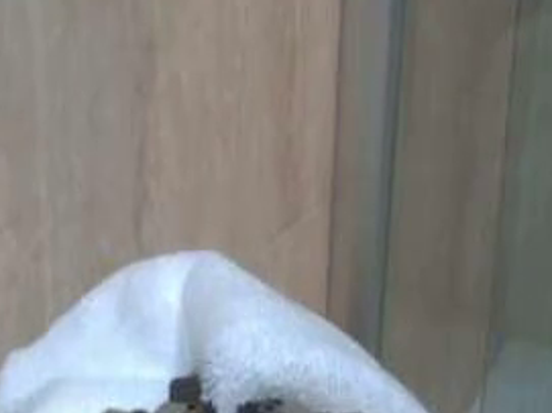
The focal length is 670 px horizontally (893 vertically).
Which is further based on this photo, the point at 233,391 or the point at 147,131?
the point at 147,131

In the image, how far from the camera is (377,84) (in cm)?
50.7

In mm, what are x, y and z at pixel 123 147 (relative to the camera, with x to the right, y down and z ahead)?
(-78, -22, 326)

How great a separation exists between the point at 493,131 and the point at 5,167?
1.263 ft

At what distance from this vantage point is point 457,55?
51.9 centimetres

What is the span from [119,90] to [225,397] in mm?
170

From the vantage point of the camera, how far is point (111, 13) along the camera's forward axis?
305mm

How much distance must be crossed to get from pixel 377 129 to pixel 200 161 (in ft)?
0.596

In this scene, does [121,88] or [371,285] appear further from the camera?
[371,285]

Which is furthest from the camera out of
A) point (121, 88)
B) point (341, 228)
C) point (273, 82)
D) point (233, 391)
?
point (341, 228)

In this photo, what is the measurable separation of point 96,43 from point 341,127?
0.252m

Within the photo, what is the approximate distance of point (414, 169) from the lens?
533 mm

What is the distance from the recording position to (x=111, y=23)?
12.07 inches

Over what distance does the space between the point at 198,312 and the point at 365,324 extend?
36.5cm

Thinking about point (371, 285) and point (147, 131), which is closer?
point (147, 131)

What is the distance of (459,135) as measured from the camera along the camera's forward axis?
0.533 metres

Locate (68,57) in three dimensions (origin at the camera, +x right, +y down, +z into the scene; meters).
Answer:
(-0.095, -0.051, 0.289)

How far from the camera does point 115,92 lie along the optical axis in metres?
0.316

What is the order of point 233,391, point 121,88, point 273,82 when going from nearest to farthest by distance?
point 233,391, point 121,88, point 273,82

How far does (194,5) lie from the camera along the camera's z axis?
354 mm

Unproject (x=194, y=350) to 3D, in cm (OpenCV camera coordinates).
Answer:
(-2.5, 3.2, 19.7)

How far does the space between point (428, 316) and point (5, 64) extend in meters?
0.394

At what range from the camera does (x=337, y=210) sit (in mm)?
530
